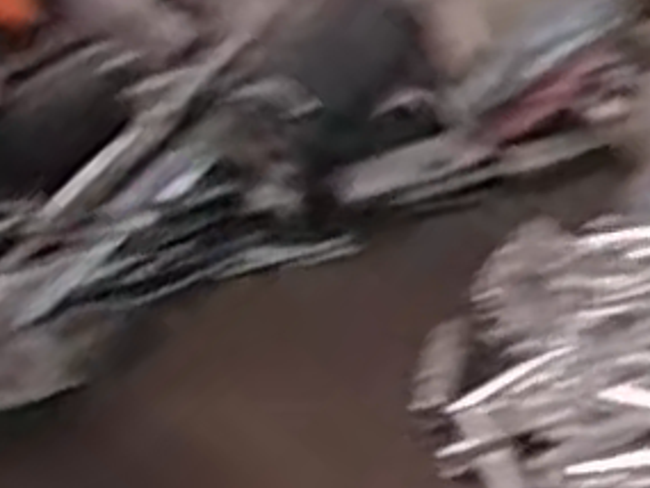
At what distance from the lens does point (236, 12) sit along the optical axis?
0.71 meters

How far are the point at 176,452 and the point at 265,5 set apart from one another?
250 mm

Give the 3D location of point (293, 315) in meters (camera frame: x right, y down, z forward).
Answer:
(-0.013, 0.030, 0.605)

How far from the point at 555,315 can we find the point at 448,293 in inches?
2.81

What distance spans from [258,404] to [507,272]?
0.373ft

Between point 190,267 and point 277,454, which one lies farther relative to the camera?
point 190,267

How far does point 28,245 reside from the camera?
2.065 ft

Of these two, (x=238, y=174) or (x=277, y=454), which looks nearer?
(x=277, y=454)

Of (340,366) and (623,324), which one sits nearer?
(623,324)

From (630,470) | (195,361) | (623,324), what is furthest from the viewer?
(195,361)

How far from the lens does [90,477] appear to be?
21.15 inches

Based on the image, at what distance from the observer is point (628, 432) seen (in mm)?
471

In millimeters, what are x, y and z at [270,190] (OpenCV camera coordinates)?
(-24, -24, 634)

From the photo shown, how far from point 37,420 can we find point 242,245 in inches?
4.79

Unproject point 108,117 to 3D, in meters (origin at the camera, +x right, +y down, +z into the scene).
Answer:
(-0.101, -0.060, 0.682)

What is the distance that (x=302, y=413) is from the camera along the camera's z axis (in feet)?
1.87

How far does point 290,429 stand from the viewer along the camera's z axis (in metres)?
0.56

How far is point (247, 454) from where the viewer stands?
0.56 metres

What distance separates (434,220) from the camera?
63.5cm

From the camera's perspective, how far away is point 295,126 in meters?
0.64

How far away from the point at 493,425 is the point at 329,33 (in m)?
0.26

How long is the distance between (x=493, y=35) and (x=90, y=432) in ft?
0.86

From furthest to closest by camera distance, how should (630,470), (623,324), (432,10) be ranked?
(432,10), (623,324), (630,470)
